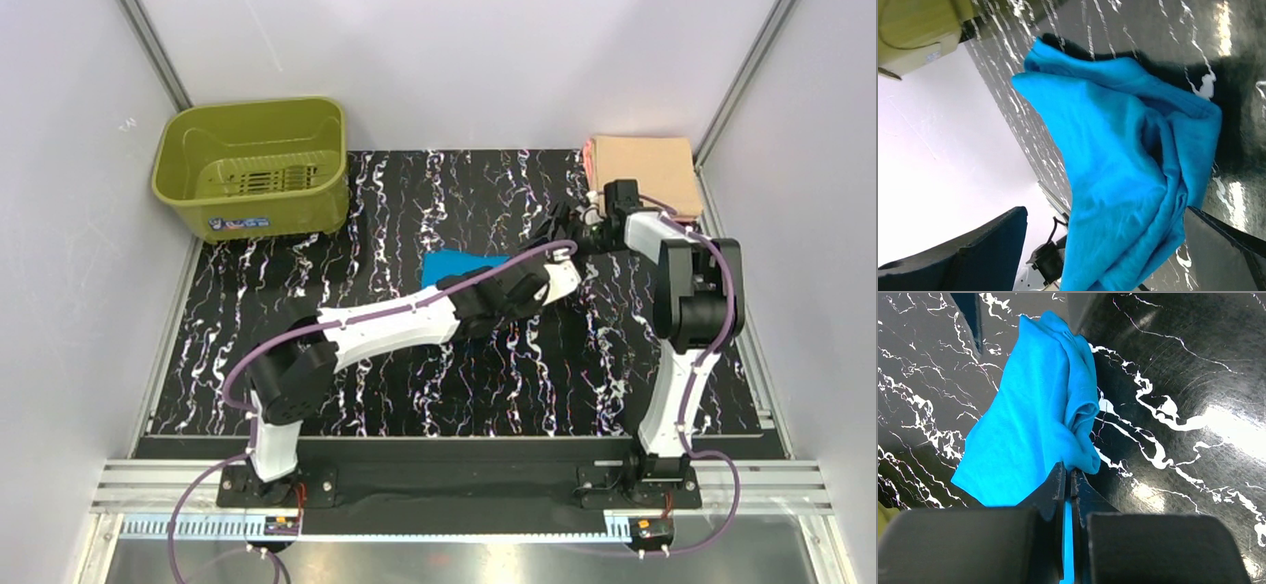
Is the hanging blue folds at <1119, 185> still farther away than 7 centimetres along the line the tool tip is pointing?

No

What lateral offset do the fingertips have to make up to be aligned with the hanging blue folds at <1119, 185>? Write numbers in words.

Right by one centimetre

